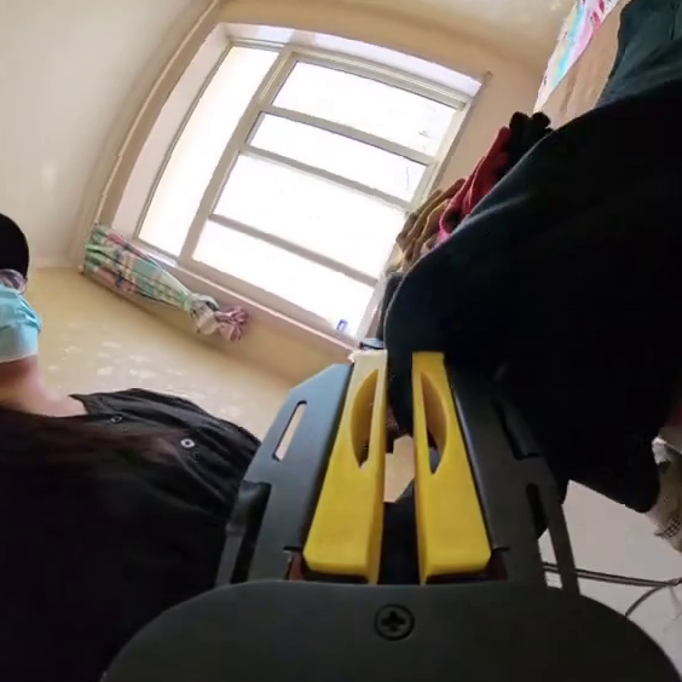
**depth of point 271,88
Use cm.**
197.6 cm

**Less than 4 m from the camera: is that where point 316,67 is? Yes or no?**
Yes

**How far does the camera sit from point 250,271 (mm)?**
2143 mm

